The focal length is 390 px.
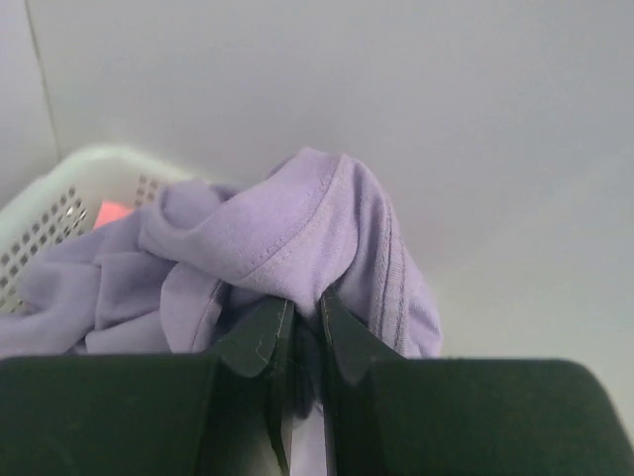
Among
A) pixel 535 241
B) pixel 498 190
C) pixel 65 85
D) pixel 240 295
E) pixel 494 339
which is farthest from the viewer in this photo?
pixel 494 339

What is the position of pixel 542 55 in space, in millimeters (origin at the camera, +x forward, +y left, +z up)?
(193, -117, 94)

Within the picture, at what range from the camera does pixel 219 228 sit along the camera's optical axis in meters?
0.112

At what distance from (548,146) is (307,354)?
201 millimetres

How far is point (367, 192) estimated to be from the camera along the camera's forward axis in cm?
12.6

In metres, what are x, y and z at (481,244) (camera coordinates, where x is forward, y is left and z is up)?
(0.299, -0.133, -0.002)

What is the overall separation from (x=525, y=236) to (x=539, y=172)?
0.189ft

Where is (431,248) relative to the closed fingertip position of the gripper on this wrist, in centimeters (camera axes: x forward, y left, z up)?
(16.9, -10.2, 1.2)

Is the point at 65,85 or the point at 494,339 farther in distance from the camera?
the point at 494,339

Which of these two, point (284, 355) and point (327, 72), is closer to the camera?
point (284, 355)

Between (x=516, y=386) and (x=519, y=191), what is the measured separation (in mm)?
258

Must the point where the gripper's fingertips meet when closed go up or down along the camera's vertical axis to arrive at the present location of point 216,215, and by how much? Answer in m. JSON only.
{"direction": "up", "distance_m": 0.026}

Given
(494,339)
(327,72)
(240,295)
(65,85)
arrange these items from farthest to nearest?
(494,339) > (65,85) > (327,72) > (240,295)

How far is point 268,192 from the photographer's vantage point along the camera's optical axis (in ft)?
0.389

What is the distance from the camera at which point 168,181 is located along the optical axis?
0.342m

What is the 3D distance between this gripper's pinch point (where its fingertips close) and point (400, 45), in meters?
0.148

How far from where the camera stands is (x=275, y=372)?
0.076 m

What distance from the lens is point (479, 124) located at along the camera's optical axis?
230mm

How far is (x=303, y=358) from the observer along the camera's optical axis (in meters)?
0.115

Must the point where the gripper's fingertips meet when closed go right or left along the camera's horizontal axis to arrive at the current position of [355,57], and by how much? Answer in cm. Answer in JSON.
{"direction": "right", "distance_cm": 2.8}

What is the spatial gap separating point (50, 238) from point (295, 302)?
0.280 meters

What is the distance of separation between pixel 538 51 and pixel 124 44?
0.253 metres

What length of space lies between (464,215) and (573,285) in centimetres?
10.6

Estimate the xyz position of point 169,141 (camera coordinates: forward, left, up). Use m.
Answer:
(0.319, 0.115, 0.083)

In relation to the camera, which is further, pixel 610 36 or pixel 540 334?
pixel 540 334

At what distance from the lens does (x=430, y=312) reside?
124 millimetres

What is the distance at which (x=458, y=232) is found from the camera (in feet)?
0.977
